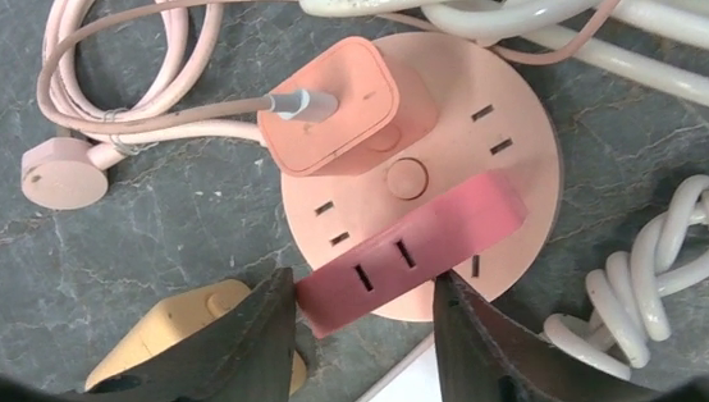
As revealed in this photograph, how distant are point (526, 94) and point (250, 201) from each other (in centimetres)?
13.2

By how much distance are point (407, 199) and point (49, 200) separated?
0.18m

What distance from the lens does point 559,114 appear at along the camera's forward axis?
19.9 centimetres

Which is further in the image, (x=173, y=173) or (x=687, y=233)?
(x=173, y=173)

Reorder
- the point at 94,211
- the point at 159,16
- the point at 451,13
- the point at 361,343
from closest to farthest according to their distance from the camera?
the point at 451,13
the point at 361,343
the point at 159,16
the point at 94,211

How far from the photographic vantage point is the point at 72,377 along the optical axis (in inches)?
11.87

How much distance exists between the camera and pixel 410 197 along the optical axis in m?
0.19

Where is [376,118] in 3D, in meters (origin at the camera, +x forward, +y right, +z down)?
(0.147, 0.006, -0.022)

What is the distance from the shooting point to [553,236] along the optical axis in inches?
7.90

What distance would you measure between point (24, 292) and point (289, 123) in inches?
9.37

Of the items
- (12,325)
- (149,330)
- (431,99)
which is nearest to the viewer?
(431,99)

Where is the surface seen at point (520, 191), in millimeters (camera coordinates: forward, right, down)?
(174, 53, -3)

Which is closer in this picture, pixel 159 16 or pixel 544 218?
pixel 544 218

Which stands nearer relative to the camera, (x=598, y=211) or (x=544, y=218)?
(x=544, y=218)

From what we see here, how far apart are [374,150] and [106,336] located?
0.20 meters

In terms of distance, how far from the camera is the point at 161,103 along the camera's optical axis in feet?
0.80

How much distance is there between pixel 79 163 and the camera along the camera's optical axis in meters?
0.26

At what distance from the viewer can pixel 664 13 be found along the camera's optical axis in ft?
0.46

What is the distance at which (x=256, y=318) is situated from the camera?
0.347ft

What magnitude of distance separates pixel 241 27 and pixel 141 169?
86 millimetres

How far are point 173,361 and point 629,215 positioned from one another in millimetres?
164

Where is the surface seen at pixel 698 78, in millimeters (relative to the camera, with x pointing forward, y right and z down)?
(159, 101, -36)

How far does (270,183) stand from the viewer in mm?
247
